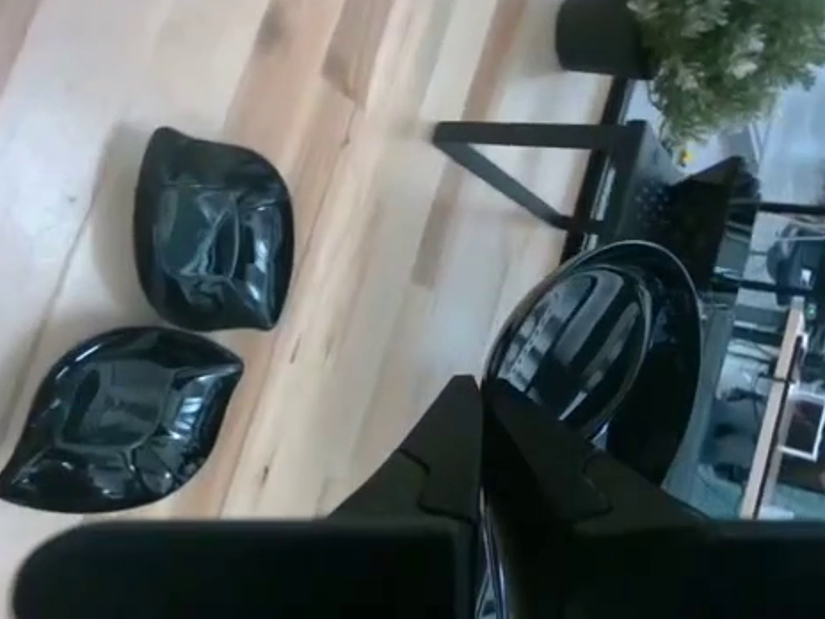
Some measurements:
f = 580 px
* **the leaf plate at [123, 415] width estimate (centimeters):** 8.2
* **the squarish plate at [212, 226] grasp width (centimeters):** 7.7
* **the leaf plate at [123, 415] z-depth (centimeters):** 25.1
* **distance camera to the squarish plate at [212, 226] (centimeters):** 27.3
